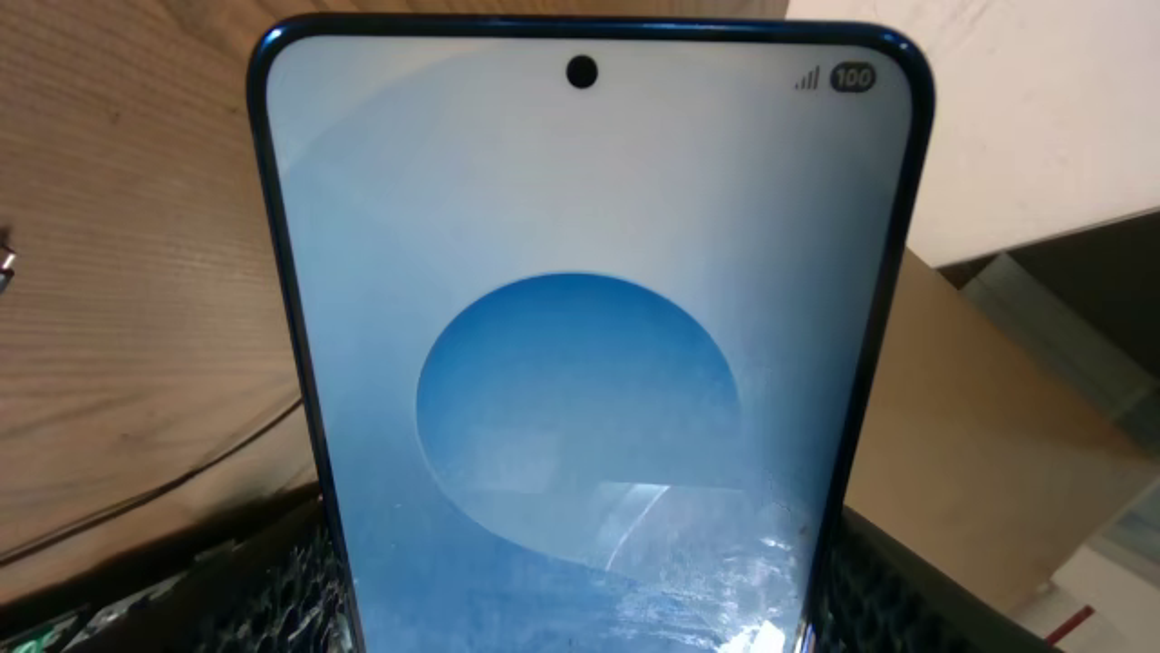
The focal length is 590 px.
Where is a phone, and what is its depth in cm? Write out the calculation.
Location: (589, 202)
Opposite edges: (292, 332), (879, 341)
Size in pixels = sqrt((879 - 292)**2 + (341 - 332)**2) = 587 px
Physical size ~ 7.5 cm
Distance = focal length * physical size / size in pixels = 590 * 7.5 / 587 = 7.5 cm
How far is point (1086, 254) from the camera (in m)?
0.74
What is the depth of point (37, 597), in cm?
38.7
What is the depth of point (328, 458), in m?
0.08
